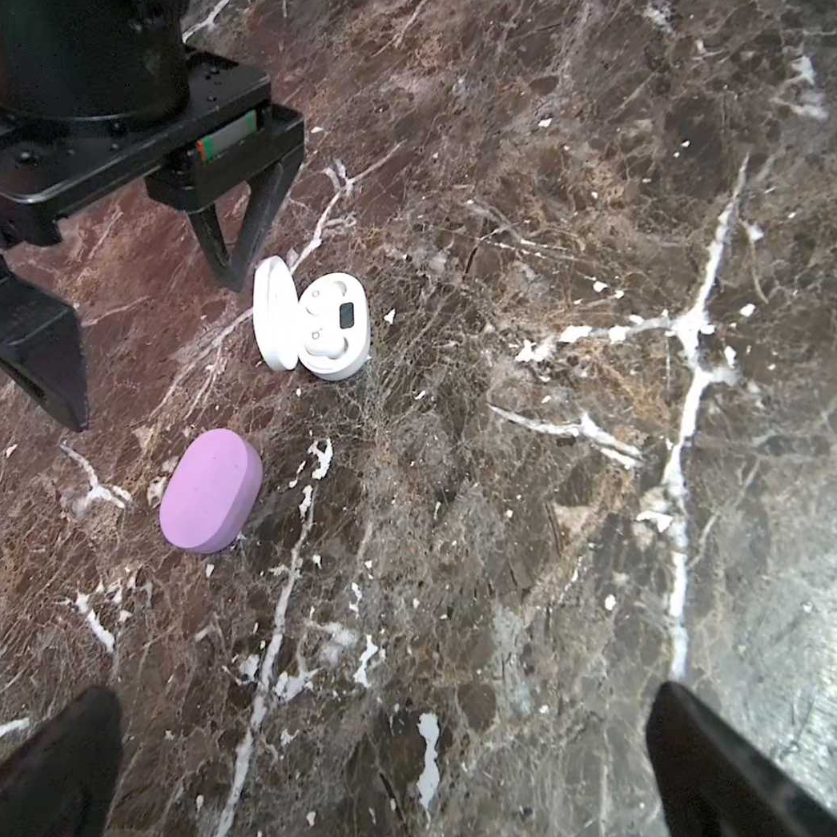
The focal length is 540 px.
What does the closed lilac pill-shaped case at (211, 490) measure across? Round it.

0.04 m

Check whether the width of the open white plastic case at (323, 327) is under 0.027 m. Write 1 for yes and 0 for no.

0

